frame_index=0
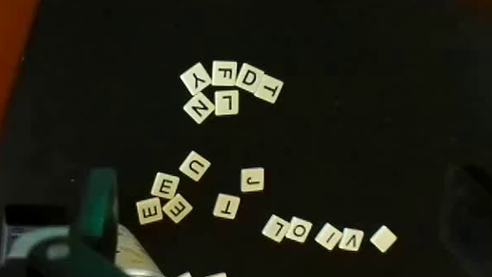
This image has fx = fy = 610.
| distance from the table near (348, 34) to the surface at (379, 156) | 11.4 centimetres |
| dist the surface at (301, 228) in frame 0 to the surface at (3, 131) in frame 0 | 26.3 centimetres |
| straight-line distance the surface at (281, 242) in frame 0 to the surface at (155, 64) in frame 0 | 19.5 centimetres |
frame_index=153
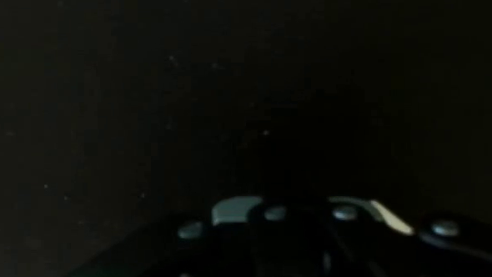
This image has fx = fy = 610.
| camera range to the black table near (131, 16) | 17.3 centimetres |
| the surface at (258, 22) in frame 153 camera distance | 17.5 centimetres |
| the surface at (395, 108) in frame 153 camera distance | 17.9 centimetres |
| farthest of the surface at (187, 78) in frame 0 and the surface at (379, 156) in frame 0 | the surface at (379, 156) in frame 0 |
